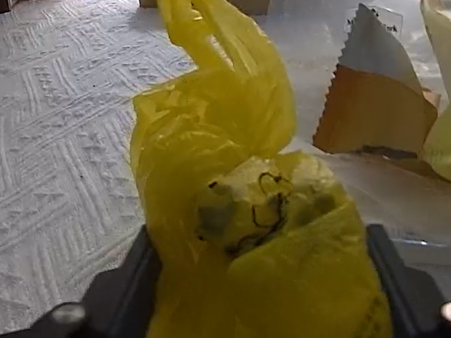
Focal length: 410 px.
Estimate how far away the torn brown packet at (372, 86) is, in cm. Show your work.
Actual span ≈ 4.7 cm
Edges: (333, 74), (435, 106)
Span in pixels = sqrt((435 - 333)^2 + (106 - 74)^2) = 107 px
Depth = focal length * actual span / span in pixels = 410 * 4.7 / 107 = 18.0 cm
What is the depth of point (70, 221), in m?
0.174
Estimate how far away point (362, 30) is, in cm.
18.4
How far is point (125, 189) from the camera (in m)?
0.195
